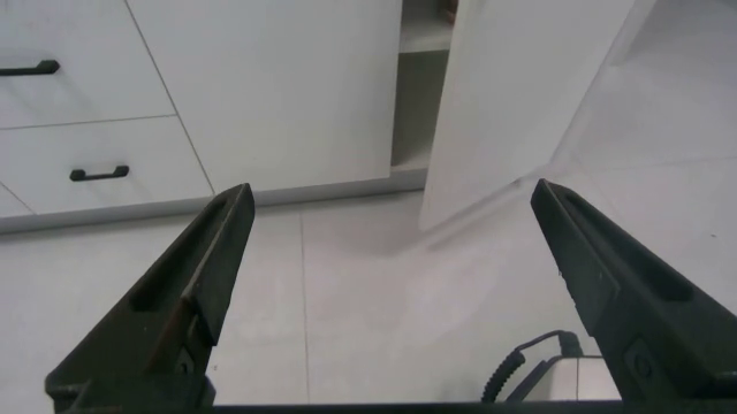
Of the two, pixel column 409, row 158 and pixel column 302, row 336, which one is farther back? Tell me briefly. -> Probably pixel column 409, row 158.
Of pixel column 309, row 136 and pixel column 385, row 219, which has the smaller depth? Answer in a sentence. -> Pretty sure it's pixel column 309, row 136.
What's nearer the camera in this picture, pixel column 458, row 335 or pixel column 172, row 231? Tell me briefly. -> Closer: pixel column 458, row 335
